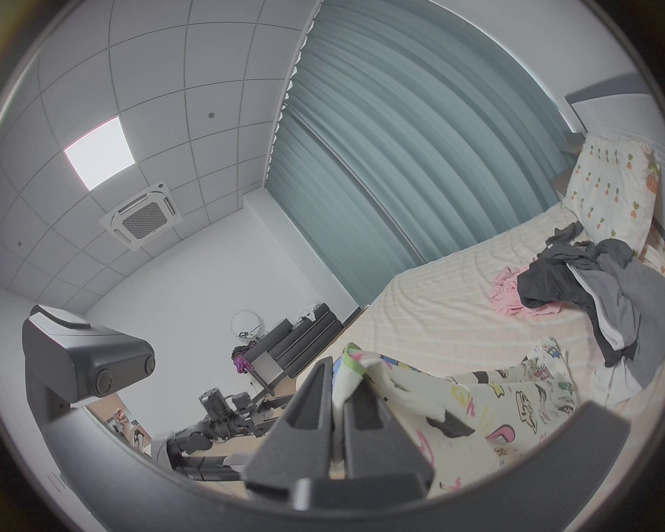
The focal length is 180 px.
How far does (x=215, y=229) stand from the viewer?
295.8 cm

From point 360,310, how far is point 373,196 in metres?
2.051

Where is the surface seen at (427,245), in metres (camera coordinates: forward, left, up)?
(1.674, -0.940, 0.205)

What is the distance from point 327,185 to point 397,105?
1216 millimetres

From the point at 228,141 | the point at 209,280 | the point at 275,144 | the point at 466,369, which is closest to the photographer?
the point at 466,369

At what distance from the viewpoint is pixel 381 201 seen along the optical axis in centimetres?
176.6

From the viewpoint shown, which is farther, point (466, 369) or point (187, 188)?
point (187, 188)

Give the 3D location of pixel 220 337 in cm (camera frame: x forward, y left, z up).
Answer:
(251.2, 177.5, -114.3)

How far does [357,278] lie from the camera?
2.806 meters

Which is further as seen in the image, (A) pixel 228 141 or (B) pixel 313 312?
(B) pixel 313 312

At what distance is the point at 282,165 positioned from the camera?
2.521m

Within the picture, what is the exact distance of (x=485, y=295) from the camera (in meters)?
0.665

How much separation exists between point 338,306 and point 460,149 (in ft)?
8.945

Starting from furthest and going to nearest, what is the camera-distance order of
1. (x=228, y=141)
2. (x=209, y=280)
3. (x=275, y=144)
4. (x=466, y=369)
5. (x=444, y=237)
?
1. (x=209, y=280)
2. (x=275, y=144)
3. (x=228, y=141)
4. (x=444, y=237)
5. (x=466, y=369)

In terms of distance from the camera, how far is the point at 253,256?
3088 mm

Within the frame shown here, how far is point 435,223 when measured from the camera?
1494 millimetres

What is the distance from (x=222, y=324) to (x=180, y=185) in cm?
213.5

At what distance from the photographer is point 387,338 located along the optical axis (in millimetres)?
994

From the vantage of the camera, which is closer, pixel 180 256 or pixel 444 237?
pixel 444 237

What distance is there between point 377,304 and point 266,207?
102.34 inches

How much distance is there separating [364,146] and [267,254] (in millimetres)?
2406

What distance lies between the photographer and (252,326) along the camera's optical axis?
9.027 feet

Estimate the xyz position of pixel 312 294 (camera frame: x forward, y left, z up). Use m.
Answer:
(3.152, 0.350, -0.501)
